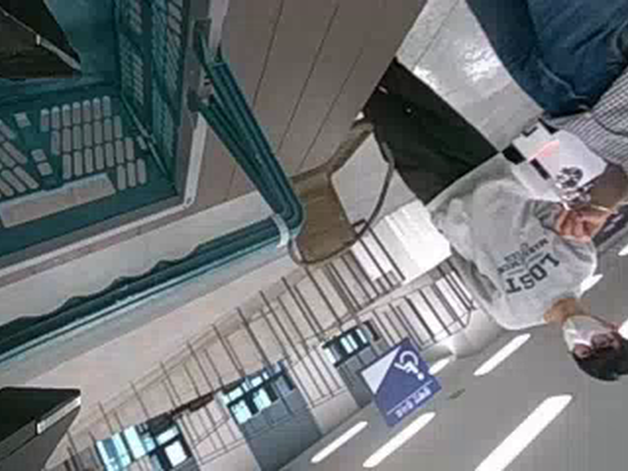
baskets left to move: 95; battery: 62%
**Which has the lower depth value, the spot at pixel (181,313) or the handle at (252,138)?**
handle at (252,138)

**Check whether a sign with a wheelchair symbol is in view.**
Yes, a blue and white one.

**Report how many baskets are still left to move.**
There are 95 baskets left to move.

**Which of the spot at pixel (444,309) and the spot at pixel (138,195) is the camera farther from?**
spot at pixel (444,309)

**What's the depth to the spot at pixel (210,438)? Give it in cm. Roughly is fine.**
660

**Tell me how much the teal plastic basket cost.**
I can't tell the basket's price from a photo.

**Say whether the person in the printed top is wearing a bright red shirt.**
No, the printed top is light grey.

